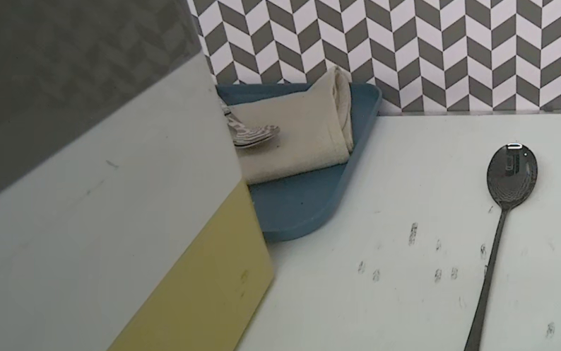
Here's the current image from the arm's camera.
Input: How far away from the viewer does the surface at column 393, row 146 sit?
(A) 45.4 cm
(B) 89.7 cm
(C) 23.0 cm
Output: A
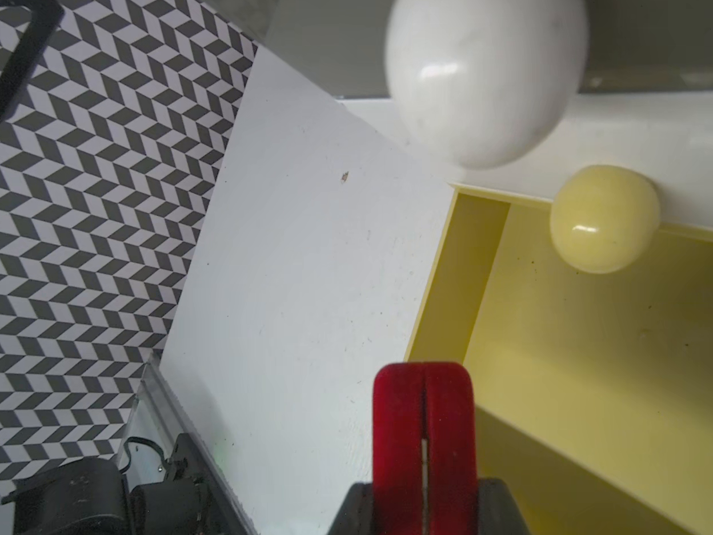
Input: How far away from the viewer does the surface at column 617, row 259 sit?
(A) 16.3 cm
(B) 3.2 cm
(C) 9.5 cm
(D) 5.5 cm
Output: C
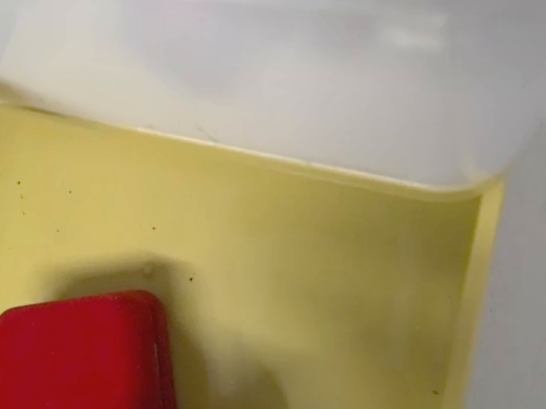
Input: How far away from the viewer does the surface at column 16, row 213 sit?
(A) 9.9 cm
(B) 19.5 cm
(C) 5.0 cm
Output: B
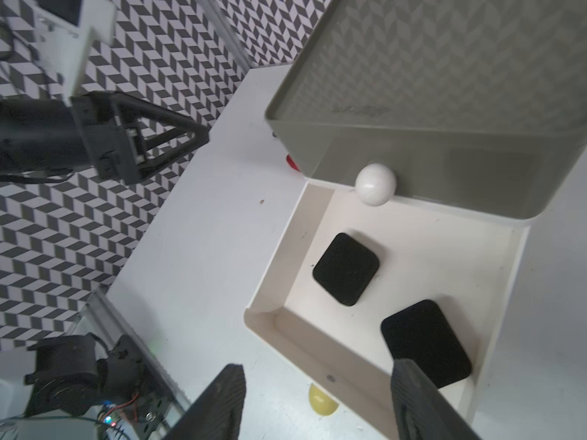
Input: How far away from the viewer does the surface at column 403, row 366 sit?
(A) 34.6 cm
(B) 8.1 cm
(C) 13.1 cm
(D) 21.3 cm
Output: B
